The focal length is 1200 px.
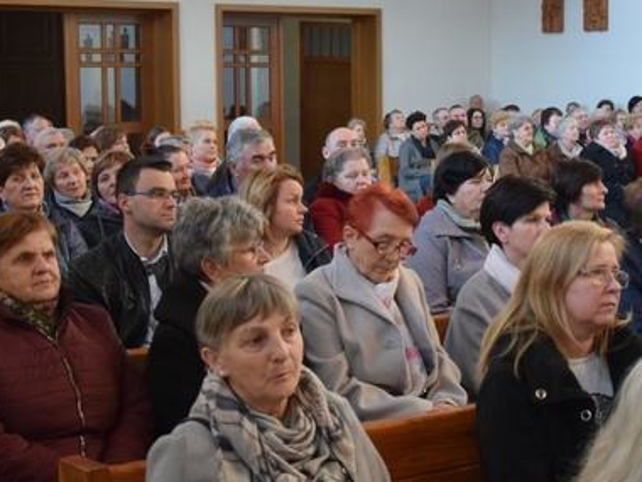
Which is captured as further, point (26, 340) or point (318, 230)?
point (318, 230)

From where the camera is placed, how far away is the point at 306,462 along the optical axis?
2315 millimetres

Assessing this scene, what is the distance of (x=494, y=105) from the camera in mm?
15516

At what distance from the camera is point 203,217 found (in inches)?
126

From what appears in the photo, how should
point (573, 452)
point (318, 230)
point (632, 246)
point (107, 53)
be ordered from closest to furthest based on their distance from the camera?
point (573, 452) < point (632, 246) < point (318, 230) < point (107, 53)

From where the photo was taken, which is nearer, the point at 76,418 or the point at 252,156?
the point at 76,418

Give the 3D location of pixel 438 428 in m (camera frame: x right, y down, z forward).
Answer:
(0.26, 0.42, 2.71)

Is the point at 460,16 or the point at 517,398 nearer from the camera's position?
the point at 517,398

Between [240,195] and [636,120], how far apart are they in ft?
21.6

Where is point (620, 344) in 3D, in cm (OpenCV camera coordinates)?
(71, 24, 284)

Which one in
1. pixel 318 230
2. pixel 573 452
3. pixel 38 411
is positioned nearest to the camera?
pixel 573 452

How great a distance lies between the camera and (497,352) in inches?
105

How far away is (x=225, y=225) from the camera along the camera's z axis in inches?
125

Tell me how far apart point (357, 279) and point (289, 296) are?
33.1 inches

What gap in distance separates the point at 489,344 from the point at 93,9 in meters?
10.9

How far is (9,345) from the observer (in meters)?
3.02

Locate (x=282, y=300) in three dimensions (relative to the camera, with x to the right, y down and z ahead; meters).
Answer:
(-0.07, 0.12, 2.39)

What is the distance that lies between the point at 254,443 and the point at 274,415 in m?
0.11

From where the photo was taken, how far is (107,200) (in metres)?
5.28

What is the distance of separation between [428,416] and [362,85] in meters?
12.4

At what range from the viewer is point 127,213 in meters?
3.94

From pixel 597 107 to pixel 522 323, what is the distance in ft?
38.3

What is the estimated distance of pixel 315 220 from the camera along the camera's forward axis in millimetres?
5359
